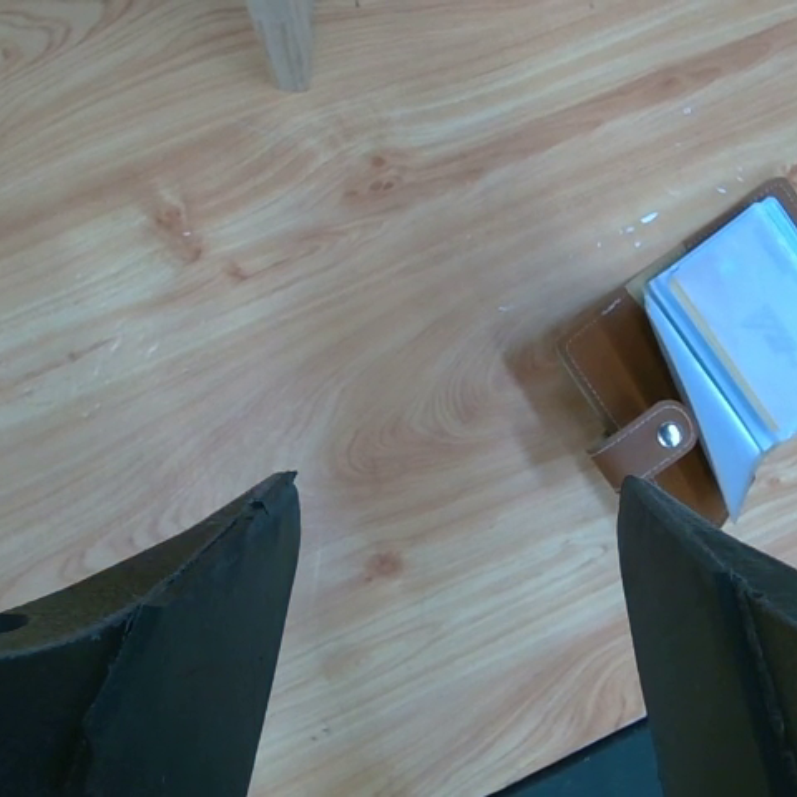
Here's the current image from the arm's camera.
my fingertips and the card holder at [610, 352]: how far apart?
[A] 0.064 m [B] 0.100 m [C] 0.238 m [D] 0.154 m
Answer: D
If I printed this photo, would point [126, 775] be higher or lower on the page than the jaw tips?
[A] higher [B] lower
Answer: B
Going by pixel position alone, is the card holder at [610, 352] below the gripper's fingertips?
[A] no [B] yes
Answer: A
